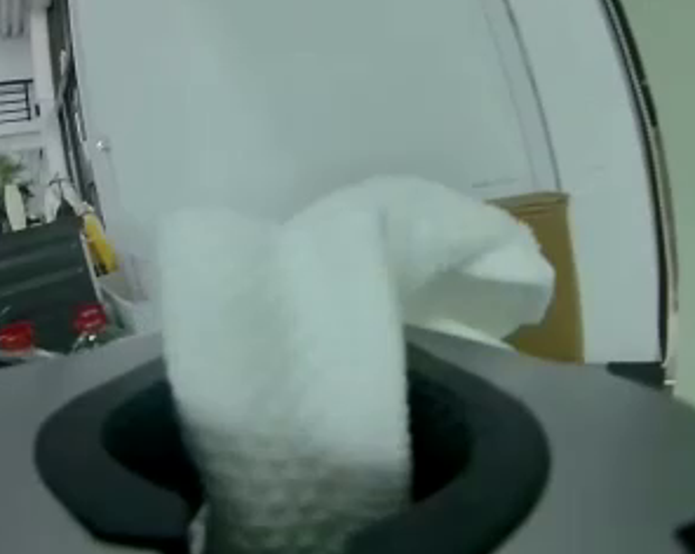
Question: Kindly provide the distance between point (116, 167) and point (102, 83).
[A] 0.22 m
[B] 1.87 m
[C] 0.92 m
[D] 0.45 m
Answer: D

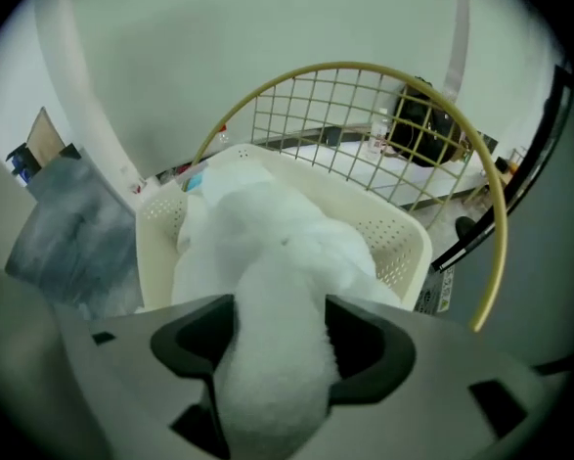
Question: Kindly provide the distance between point (228, 114) and point (313, 130).
[A] 0.43 m
[B] 0.20 m
Answer: A

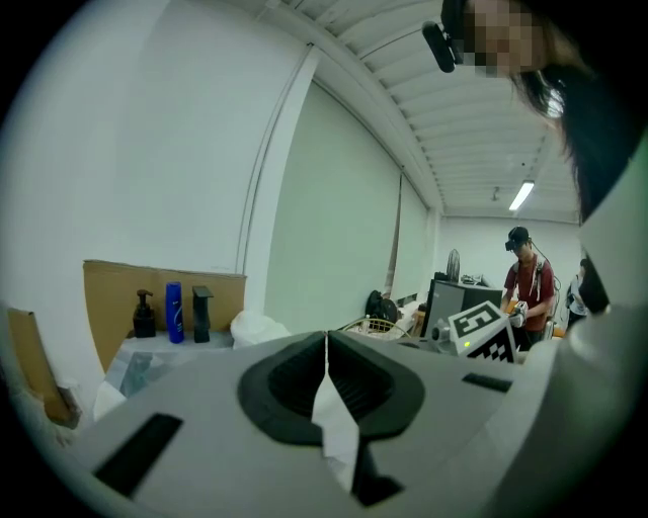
Question: Kindly provide the distance between point (312, 323) and point (369, 177).
[A] 2.52 m
[B] 0.79 m
[C] 1.42 m
Answer: C

